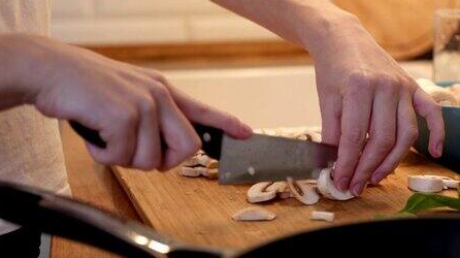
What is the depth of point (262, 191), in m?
1.034
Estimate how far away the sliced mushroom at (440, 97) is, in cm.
120.5
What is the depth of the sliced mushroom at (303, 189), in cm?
104.1
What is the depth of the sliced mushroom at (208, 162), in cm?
115.9
